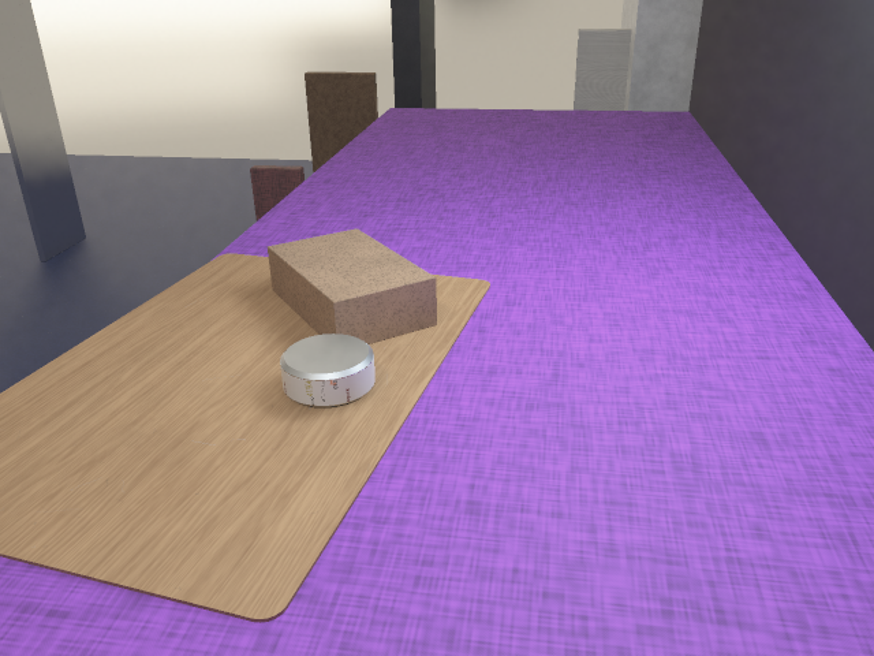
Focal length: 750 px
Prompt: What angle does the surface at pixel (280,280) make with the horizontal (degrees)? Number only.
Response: 90

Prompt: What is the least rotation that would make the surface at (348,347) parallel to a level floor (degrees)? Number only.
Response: 0

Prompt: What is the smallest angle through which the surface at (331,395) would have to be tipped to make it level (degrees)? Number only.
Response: 90

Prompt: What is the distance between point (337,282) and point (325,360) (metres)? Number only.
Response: 0.130

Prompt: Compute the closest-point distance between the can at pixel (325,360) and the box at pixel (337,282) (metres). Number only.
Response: 0.021

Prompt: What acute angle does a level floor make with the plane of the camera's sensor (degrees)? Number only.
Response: 64

